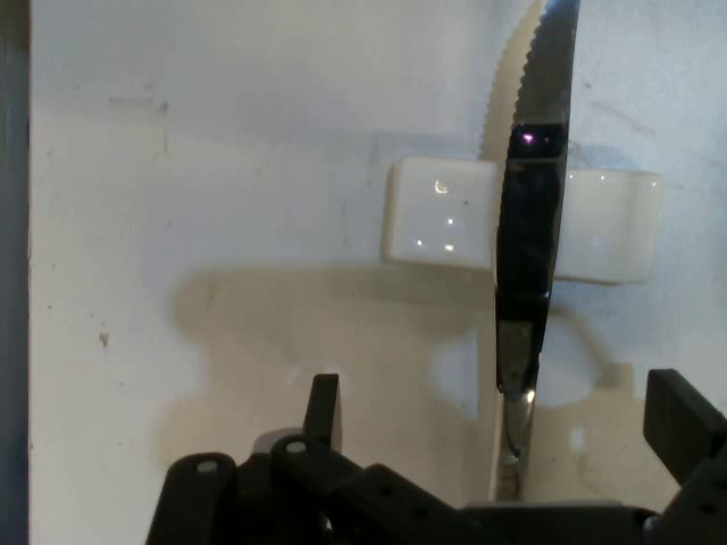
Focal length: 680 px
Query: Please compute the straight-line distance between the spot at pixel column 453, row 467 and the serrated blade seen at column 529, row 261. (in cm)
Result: roughly 7cm
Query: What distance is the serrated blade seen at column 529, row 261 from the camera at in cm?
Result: It's roughly 19cm from the lens.
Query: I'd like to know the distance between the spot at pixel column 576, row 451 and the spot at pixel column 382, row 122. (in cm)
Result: The distance is about 12cm.
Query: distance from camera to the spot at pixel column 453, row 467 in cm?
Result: The depth is 22cm.
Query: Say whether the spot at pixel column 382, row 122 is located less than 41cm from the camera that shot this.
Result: Yes
